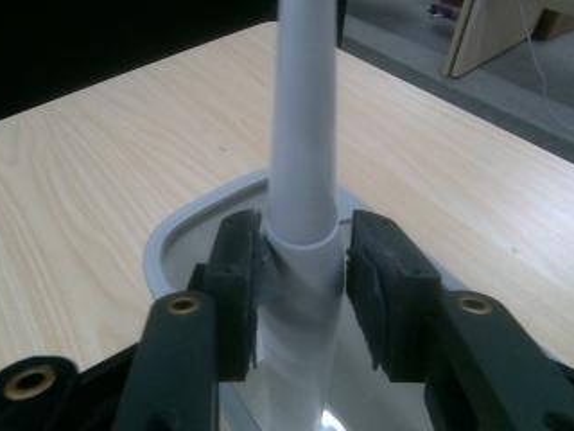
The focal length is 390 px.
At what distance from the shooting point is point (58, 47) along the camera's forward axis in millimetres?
445

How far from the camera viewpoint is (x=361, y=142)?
33.8 centimetres

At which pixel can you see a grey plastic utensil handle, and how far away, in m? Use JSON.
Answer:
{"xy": [302, 180], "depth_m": 0.082}

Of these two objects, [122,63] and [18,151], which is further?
[122,63]

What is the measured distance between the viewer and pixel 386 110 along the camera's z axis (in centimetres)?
36.8

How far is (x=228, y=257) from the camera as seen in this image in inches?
3.09

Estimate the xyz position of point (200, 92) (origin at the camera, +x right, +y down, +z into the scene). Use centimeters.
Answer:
(-8.8, -12.4, 39.0)

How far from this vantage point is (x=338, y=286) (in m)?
0.093

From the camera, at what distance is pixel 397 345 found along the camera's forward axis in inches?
2.99

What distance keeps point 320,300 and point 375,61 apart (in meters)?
1.820

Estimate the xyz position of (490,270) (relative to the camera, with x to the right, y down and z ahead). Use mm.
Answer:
(131, 35, 257)

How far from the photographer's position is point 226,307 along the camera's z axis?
0.237 feet

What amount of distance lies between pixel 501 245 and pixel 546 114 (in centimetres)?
150.0

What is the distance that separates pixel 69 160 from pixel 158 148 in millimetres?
77

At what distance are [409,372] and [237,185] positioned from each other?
3.64 inches

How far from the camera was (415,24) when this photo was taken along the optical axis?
1.946 metres

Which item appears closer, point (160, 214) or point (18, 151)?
point (160, 214)

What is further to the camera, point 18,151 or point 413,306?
point 18,151
